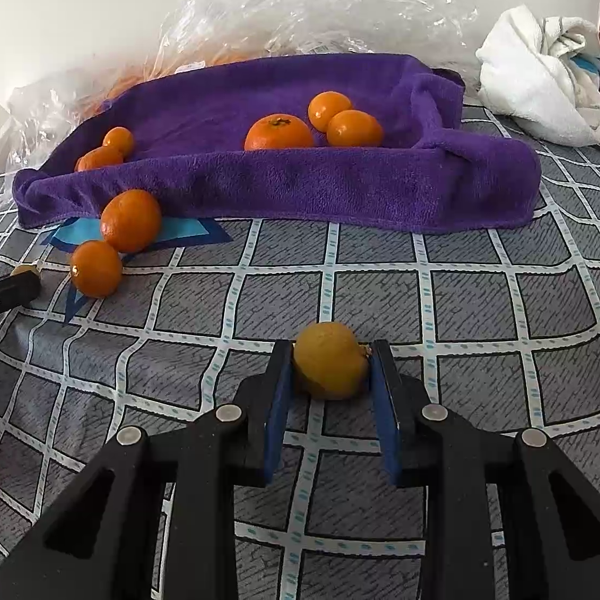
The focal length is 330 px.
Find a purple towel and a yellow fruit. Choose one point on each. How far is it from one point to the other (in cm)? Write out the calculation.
Purple towel: pixel (436, 177), depth ≈ 15.1 cm
Yellow fruit: pixel (331, 365), depth ≈ 10.4 cm
Offset in the image plane ≈ 9.0 cm
Depth offset = 15.1 − 10.4 = 4.7 cm
Total distance = √(offset in the image plane² + depth offset²) = √(9.0² + 4.7²) = 10.2 cm
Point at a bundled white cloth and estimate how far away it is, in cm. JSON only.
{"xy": [541, 73], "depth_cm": 19.1}
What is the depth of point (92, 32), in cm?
35.2
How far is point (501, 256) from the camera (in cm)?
14.9
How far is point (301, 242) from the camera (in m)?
0.168
